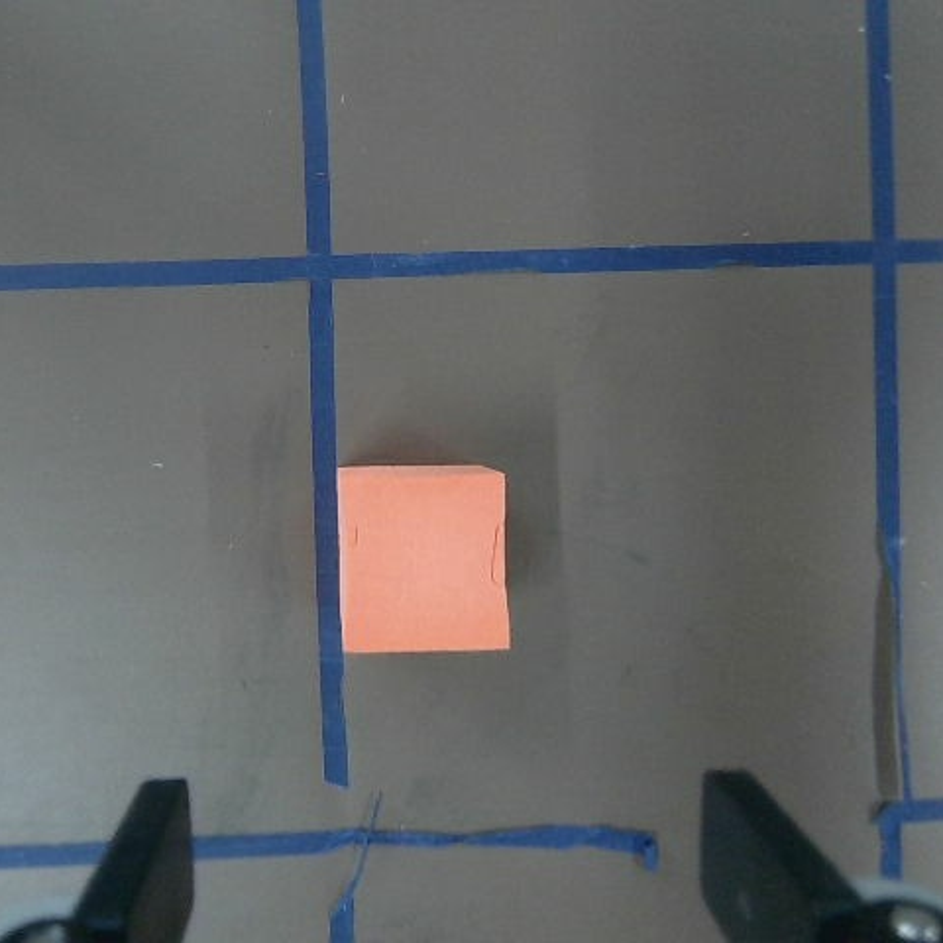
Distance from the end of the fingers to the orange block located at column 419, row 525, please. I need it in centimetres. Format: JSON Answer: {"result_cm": 16.5}
